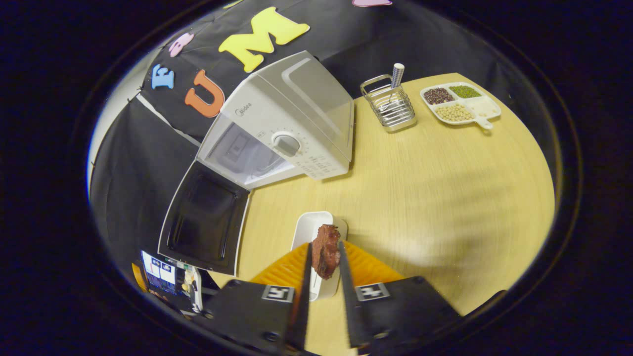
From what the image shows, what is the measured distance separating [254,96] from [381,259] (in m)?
0.277

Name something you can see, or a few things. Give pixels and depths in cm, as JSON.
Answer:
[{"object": "reddish-brown chicken leg", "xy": [326, 250], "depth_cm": 12.1}, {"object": "microwave", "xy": [292, 124], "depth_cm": 19.1}, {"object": "white dish", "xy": [309, 232], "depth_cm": 24.4}, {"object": "table", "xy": [445, 198], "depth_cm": 15.7}]

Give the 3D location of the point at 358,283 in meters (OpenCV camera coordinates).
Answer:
(0.024, 0.068, 0.073)

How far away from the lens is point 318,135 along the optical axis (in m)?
0.219

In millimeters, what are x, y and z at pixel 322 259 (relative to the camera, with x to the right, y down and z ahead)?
(3, 72, 114)

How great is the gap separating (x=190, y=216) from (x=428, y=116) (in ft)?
2.084

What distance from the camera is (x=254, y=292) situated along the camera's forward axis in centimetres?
5.6

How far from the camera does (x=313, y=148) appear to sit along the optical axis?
0.752 feet

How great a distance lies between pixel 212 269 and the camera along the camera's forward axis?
0.293m

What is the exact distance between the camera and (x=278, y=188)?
430mm

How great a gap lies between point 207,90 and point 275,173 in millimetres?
675

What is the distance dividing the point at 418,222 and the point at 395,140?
0.174 metres

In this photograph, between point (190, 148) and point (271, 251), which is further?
point (190, 148)

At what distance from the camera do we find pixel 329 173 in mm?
285

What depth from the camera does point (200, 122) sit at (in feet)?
2.272

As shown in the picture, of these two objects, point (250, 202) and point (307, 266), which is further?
point (250, 202)

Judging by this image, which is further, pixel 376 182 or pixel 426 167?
pixel 376 182

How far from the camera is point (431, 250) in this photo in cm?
13.5
